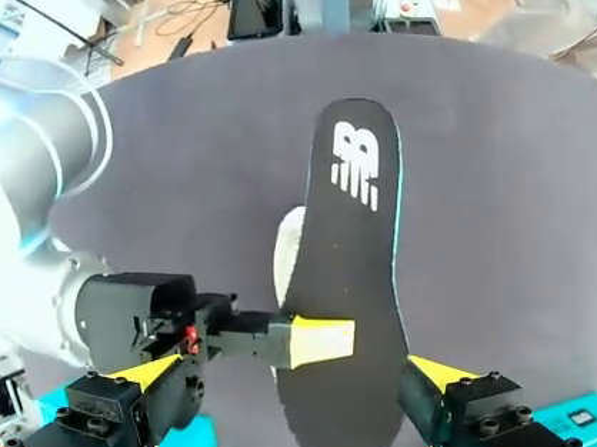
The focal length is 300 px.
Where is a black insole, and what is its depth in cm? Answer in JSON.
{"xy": [343, 412], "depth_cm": 17.5}
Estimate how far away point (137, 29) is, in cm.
130.5
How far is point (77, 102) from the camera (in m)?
0.223
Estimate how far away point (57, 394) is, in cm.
42.8
